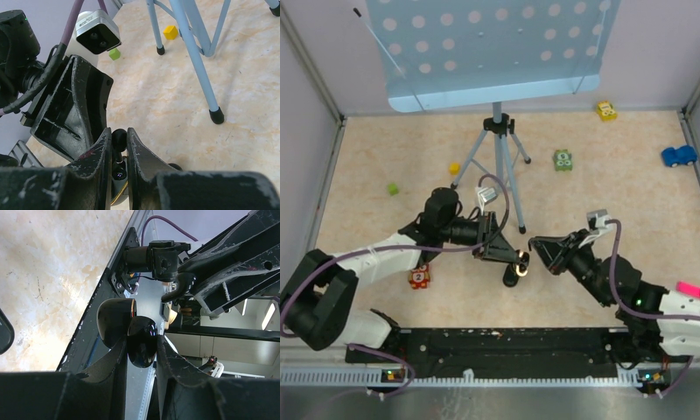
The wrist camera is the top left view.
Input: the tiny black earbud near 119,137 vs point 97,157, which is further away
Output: the tiny black earbud near 119,137
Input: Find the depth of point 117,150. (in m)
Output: about 0.141 metres
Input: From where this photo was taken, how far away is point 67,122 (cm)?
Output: about 19.5 centimetres
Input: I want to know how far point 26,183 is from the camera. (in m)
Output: about 0.030 metres
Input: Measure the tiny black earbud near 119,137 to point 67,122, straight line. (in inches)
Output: about 3.2 inches
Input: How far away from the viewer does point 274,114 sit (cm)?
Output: about 28.2 centimetres
